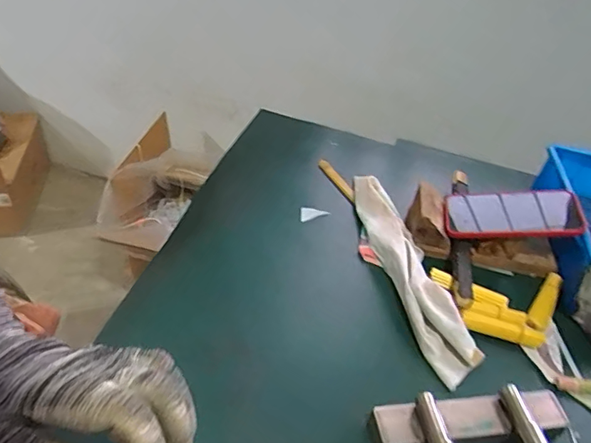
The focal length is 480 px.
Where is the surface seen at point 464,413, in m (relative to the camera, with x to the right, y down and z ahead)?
(0.167, 0.190, 0.475)

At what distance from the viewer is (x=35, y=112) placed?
4.998ft

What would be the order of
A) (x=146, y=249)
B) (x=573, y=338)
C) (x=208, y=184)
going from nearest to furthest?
(x=573, y=338)
(x=208, y=184)
(x=146, y=249)

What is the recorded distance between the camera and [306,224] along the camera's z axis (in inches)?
26.66

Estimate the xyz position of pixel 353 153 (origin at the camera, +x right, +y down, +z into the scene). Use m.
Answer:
(0.099, -0.116, 0.821)

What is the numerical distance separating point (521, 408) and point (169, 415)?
36.3 centimetres

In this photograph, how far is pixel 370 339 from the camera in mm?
558

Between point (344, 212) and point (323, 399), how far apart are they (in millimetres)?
284

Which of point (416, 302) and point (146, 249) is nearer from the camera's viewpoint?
point (416, 302)

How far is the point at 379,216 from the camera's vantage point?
2.166ft

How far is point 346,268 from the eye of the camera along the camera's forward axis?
0.632 m

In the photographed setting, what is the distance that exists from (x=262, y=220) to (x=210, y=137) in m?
0.814

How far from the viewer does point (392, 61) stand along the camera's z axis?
1318mm

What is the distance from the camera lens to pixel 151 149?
1400mm

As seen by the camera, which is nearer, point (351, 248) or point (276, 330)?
point (276, 330)

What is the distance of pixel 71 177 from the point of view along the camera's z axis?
5.435ft

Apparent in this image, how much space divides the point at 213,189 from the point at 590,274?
511mm

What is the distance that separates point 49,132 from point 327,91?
0.917m

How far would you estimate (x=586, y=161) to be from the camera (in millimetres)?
769

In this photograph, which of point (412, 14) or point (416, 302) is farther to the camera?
point (412, 14)

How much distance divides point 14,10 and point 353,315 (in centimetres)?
151.7

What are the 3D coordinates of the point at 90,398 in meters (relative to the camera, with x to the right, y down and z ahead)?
(-0.103, 0.089, 0.241)

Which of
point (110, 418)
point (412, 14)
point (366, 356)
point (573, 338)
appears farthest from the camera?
point (412, 14)
